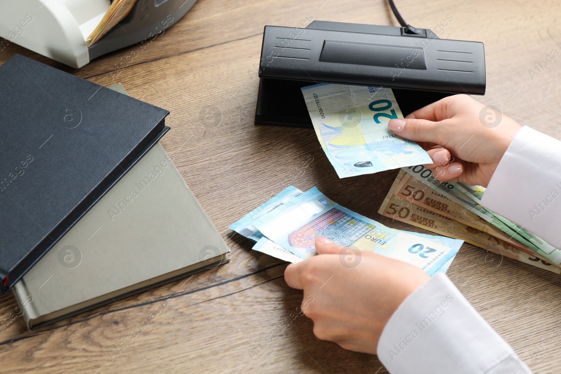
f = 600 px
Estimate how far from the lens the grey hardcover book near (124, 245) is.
16.3 inches
